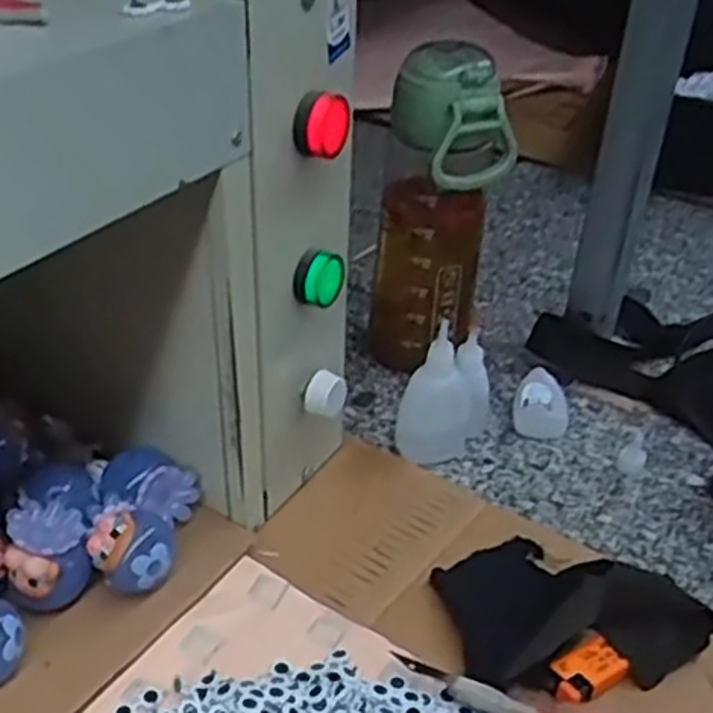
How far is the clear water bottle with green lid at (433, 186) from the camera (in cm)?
60.4
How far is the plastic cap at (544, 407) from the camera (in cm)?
62.4
